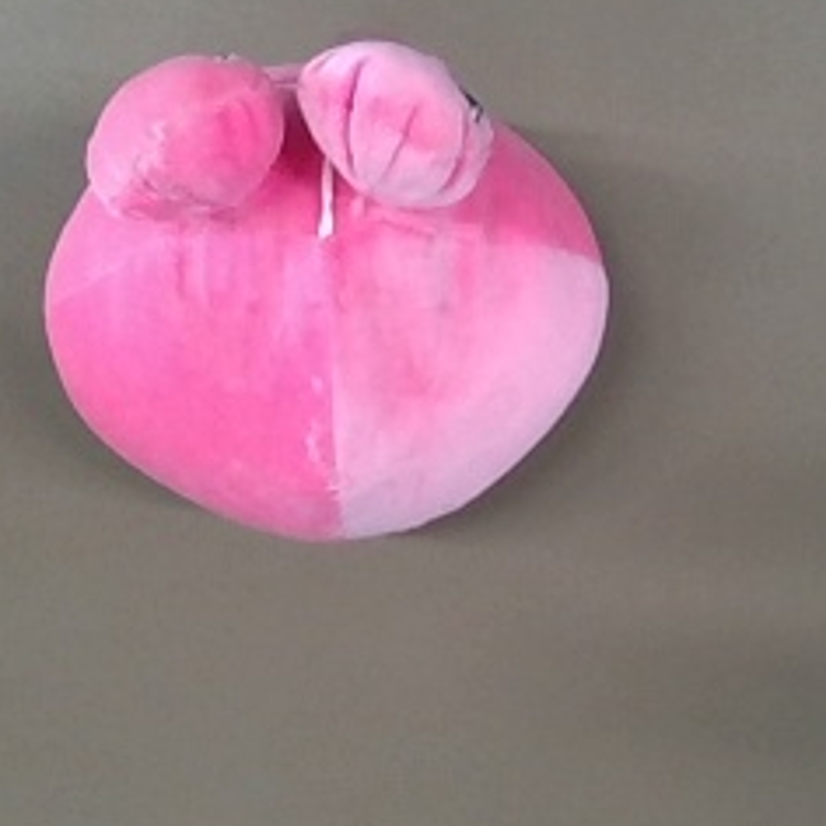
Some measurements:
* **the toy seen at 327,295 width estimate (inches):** 7.0
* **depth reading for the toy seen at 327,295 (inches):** 15.6
